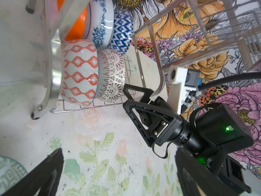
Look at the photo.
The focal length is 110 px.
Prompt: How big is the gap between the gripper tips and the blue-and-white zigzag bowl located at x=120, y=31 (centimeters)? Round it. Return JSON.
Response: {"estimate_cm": 26}

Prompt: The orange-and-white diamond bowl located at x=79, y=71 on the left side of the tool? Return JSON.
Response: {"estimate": true}

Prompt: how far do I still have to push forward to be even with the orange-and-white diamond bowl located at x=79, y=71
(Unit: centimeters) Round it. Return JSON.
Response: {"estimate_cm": 10}

